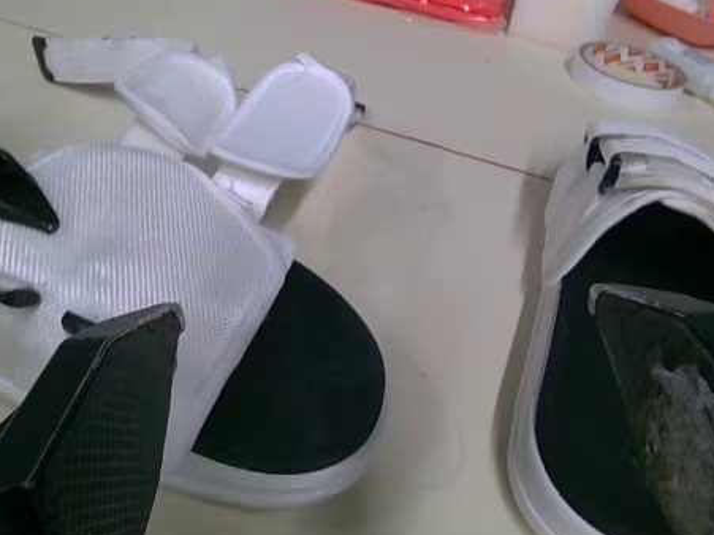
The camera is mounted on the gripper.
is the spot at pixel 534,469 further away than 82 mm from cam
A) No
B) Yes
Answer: B
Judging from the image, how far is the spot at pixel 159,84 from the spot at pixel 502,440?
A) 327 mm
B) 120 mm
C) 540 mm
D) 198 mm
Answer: D
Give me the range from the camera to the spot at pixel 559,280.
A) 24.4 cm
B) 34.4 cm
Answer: A
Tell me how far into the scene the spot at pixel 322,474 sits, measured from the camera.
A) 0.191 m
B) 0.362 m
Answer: A
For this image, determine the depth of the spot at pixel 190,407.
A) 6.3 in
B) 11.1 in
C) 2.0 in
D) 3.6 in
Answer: A
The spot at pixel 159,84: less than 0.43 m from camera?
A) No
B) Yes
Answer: B
